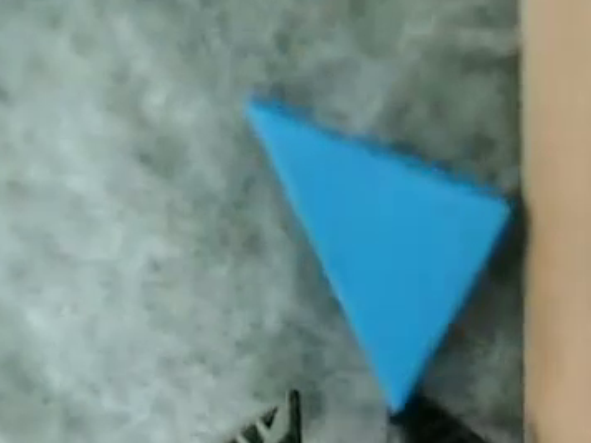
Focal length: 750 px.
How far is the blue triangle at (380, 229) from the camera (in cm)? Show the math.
Actual size ≈ 2.3 cm
Opposite edges: (320, 259), (475, 184)
Size in the image = √((475 - 320)² + (259 - 184)²) = 172 px
Depth = focal length × actual size / size in the image = 750 × 2.3 / 172 = 10.0 cm
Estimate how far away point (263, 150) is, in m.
0.103
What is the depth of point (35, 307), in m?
0.114
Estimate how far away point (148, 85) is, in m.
0.099
